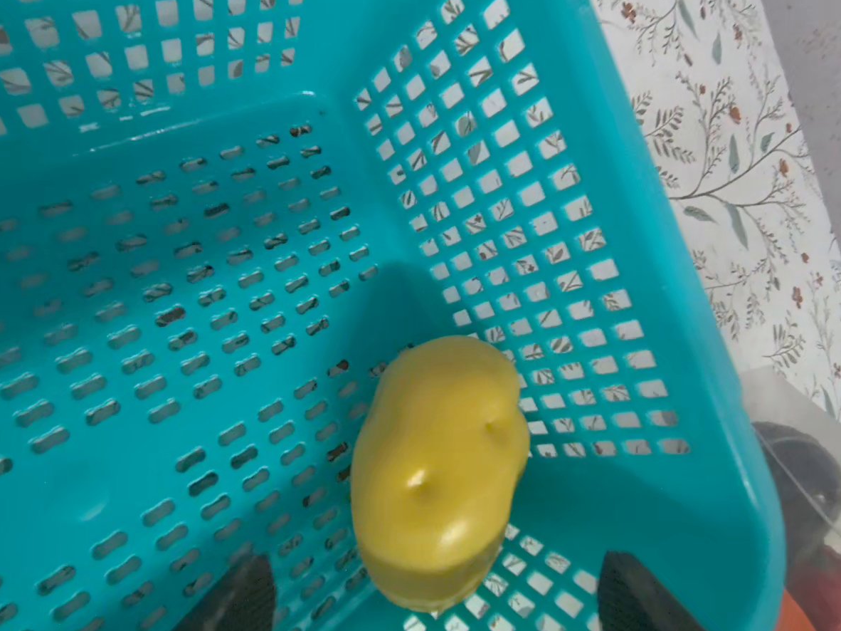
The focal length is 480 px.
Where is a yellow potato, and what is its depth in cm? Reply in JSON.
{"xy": [437, 475], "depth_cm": 15.7}
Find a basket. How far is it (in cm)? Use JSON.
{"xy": [630, 127], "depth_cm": 14.6}
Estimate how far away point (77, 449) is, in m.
0.15
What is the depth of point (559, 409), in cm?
19.3
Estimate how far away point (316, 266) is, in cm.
19.8
